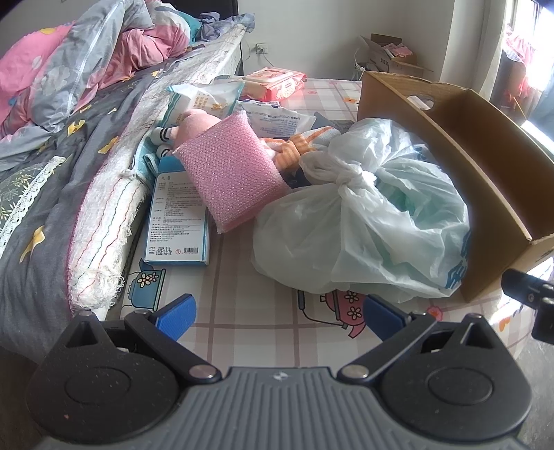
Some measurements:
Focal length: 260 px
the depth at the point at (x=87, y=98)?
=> 656 millimeters
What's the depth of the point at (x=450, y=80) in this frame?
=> 1257 millimeters
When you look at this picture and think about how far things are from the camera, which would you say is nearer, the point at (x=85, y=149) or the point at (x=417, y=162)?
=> the point at (x=417, y=162)
